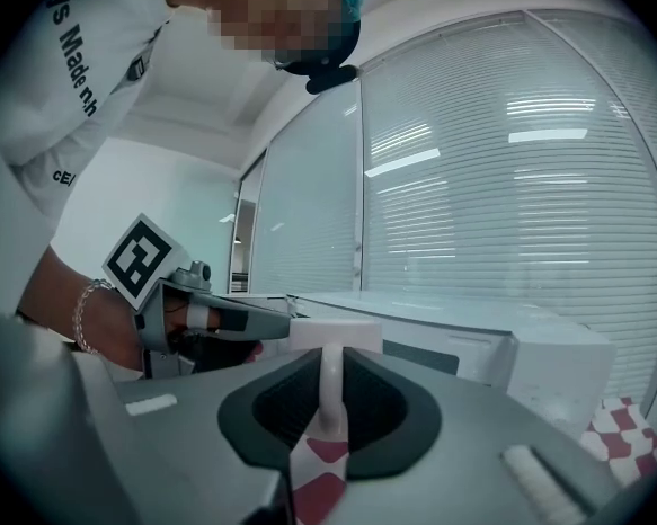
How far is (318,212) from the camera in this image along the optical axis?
0.886m

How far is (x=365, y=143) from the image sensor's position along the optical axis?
0.710 m

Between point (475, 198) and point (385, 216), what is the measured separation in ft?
1.028

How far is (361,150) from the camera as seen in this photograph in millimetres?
720

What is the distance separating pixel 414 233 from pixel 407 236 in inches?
0.99

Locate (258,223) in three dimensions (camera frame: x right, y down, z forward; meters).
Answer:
(-0.646, -0.360, 1.506)

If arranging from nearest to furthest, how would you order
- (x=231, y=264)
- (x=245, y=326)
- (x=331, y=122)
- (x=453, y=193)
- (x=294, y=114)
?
(x=245, y=326)
(x=453, y=193)
(x=331, y=122)
(x=294, y=114)
(x=231, y=264)

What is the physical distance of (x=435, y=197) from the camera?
0.486 m

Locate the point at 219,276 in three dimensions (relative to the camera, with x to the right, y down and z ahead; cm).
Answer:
(-156.8, 19.1, 222.0)

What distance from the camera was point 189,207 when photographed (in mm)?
1929

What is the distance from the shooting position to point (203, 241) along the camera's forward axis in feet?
6.792

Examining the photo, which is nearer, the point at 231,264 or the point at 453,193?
the point at 453,193

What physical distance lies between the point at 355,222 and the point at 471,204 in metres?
0.422

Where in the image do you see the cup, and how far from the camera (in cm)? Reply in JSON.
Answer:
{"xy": [336, 335], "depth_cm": 10.9}

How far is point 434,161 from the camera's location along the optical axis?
0.488m

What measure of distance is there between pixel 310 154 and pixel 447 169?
0.854m

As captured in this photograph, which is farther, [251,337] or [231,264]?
[231,264]

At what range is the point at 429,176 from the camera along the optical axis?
0.501 m
